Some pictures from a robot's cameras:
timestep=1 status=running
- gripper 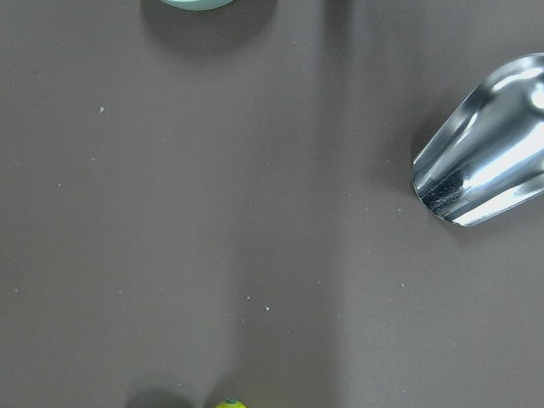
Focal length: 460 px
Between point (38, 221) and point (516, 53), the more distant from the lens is point (38, 221).
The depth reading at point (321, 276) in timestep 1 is 15.6 inches.
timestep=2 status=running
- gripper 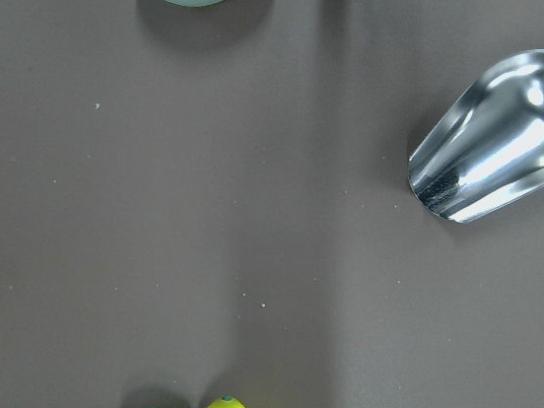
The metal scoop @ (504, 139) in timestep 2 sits 13.6 inches from the camera.
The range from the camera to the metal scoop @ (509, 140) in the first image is 13.6 inches.
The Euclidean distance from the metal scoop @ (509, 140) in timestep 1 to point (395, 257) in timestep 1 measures 5.1 inches.
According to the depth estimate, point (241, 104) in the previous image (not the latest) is 16.4 inches from the camera.
